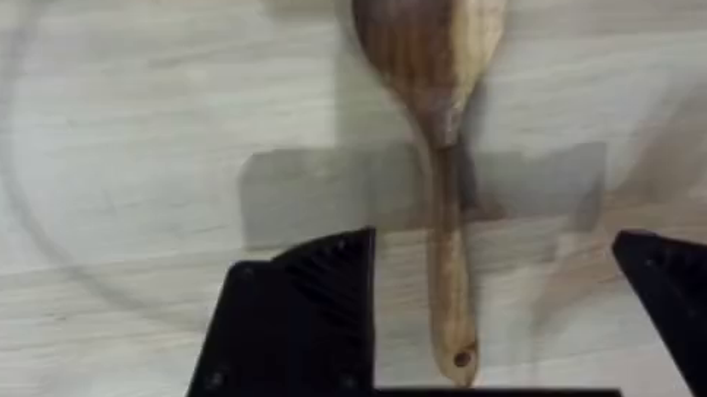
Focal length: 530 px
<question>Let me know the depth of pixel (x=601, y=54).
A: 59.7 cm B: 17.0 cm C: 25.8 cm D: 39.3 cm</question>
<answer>C: 25.8 cm</answer>
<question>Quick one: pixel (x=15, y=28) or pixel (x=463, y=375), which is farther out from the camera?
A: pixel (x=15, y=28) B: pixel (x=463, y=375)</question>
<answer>B: pixel (x=463, y=375)</answer>
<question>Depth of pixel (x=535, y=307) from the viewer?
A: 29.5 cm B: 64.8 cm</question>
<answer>A: 29.5 cm</answer>
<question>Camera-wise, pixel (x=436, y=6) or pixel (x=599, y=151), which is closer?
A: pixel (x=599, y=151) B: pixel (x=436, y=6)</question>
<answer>B: pixel (x=436, y=6)</answer>
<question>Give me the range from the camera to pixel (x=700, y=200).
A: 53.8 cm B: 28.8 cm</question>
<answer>B: 28.8 cm</answer>
